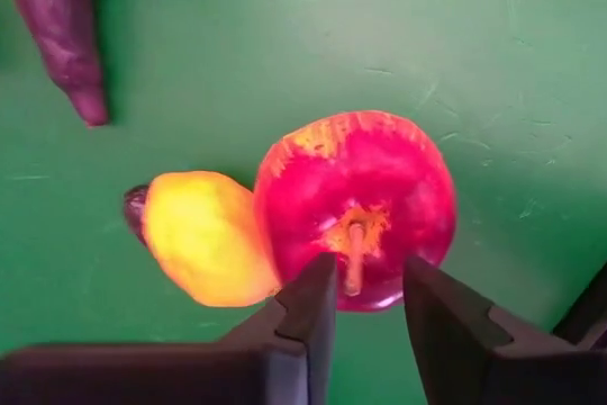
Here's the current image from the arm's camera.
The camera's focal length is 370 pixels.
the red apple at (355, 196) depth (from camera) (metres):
0.112
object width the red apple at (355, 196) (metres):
0.064
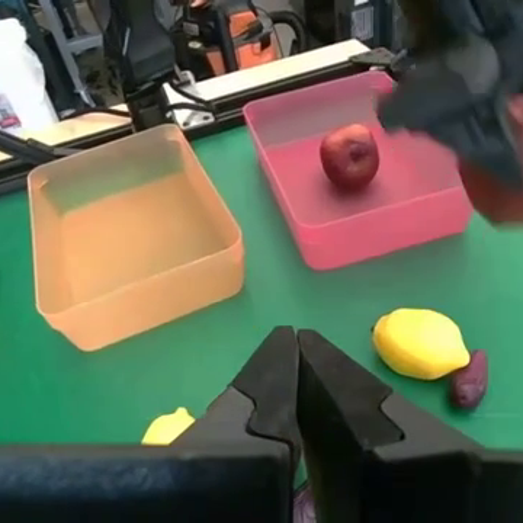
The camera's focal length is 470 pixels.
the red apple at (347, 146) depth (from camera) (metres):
0.509
